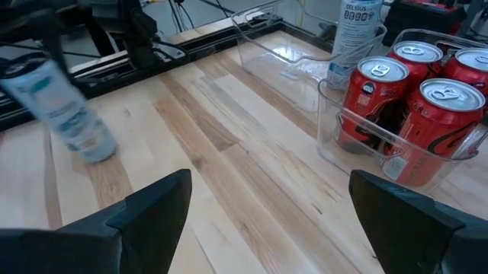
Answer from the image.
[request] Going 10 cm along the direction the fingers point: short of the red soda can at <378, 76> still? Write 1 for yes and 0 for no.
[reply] 1
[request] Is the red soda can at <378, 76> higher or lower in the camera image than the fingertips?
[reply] Higher.
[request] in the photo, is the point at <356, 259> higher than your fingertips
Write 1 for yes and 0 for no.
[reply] 0.
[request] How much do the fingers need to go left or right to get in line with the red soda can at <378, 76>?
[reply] Right by 13.3 cm.
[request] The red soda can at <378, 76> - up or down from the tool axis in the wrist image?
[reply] Up.
